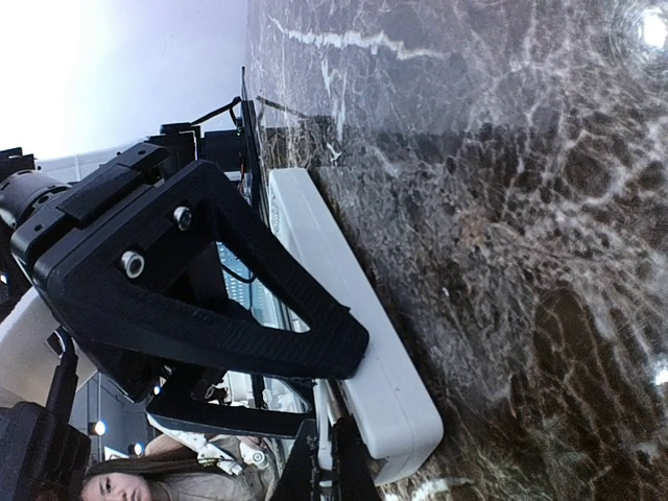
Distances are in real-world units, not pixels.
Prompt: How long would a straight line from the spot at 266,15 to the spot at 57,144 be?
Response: Roughly 57.1cm in a straight line.

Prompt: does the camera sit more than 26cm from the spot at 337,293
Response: no

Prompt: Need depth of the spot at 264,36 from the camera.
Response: It's roughly 30.7cm from the lens.

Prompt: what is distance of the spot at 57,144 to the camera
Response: 57.2cm or so.

